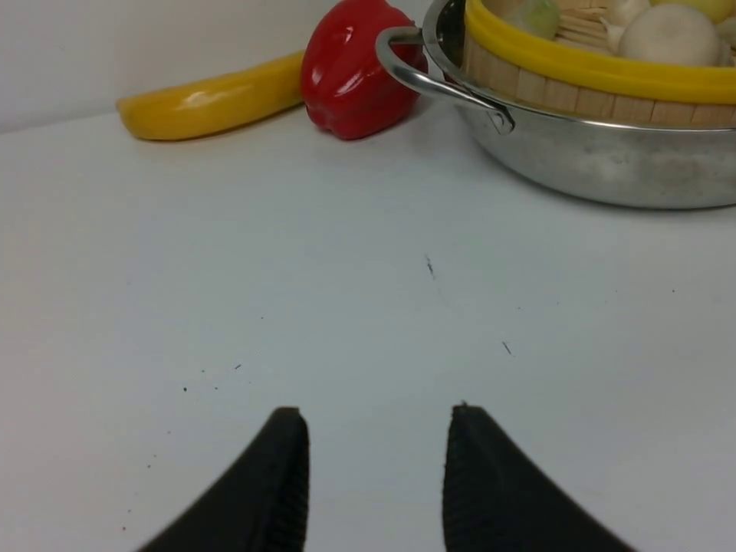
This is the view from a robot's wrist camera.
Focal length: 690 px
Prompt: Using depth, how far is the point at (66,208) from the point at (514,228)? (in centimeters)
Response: ~26.1 cm.

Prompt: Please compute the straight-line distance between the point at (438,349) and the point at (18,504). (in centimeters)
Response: ~17.6 cm.

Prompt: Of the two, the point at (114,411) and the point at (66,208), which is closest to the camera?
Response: The point at (114,411).

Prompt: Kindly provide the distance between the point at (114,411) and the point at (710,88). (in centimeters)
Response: ~29.1 cm.

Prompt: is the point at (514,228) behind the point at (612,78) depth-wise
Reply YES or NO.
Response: YES.

